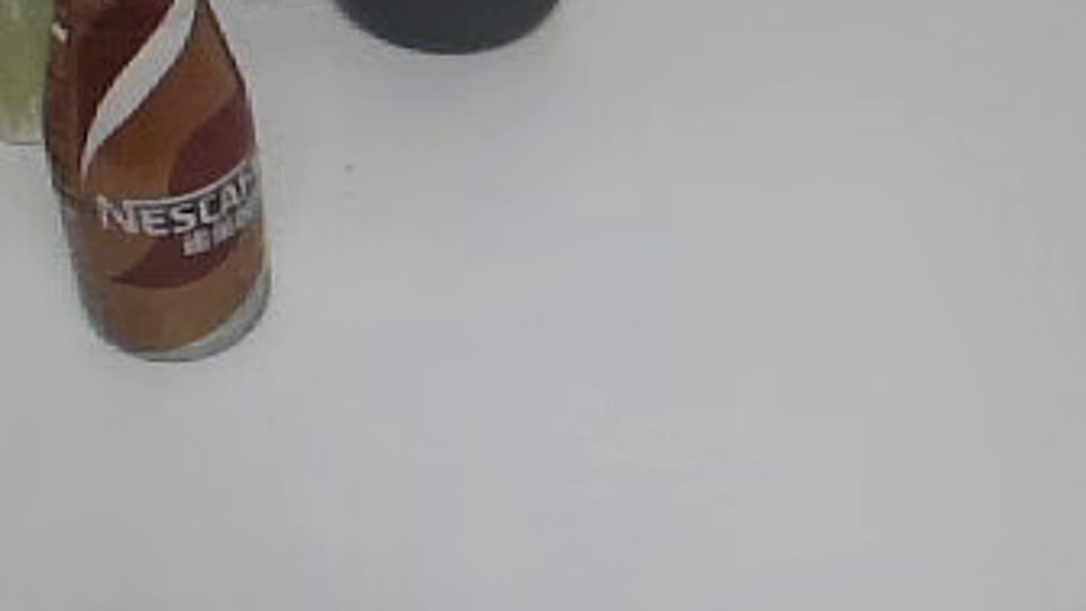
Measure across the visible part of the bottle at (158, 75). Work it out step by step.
True size ≈ 4.5 cm
Edge pixels: (51, 88), (234, 67)
Size in the image = √((234 - 51)² + (88 - 67)²) = 184 px
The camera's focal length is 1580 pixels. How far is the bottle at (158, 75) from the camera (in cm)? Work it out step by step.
Distance from the camera = focal length · true size / size in the image = 1580 · 4.5 / 184 = 38.6 cm
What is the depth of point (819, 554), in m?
0.419
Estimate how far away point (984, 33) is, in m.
0.559
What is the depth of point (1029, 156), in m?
0.520
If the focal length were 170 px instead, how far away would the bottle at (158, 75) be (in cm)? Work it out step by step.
Distance from the camera = focal length · true size / size in the image = 170 · 4.5 / 184 = 4.2 cm
